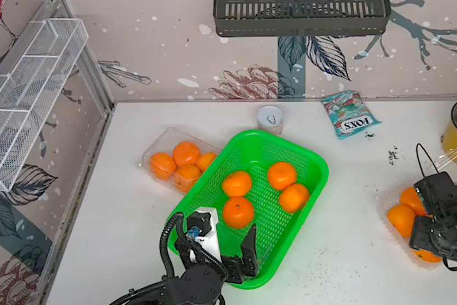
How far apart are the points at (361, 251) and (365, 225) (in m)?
0.07
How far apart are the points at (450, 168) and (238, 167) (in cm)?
53.6
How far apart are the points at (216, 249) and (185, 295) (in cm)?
11.4
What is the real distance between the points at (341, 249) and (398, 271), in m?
0.14
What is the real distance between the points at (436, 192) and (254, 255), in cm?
33.1
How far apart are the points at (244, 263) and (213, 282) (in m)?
0.13
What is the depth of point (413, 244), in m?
0.78
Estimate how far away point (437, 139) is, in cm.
113.2
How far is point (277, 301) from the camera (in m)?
0.86
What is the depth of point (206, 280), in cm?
54.4
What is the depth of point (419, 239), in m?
0.78
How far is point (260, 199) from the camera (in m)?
1.00
